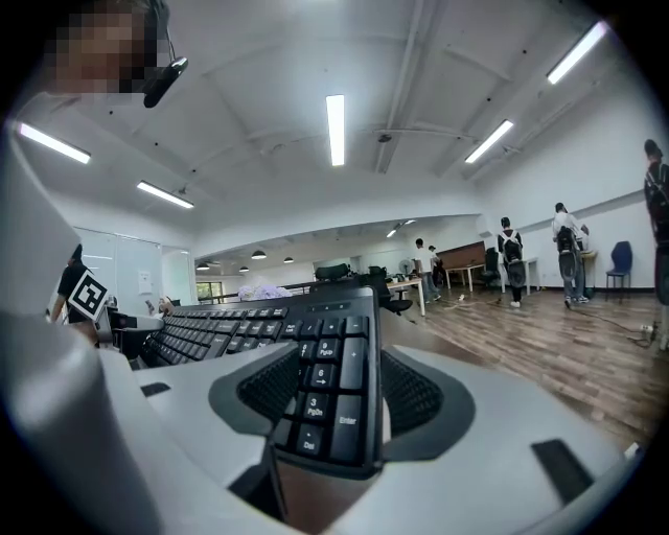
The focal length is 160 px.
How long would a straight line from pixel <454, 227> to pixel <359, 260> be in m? 3.22 m
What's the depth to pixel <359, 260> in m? 4.81 m
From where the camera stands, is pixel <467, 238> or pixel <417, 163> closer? pixel <417, 163>
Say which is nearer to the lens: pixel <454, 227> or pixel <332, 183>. pixel <332, 183>
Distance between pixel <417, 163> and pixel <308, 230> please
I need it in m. 2.84 m
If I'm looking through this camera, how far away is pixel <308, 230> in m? 3.18 m
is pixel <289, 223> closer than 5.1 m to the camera yes
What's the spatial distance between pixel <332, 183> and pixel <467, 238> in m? 3.98 m
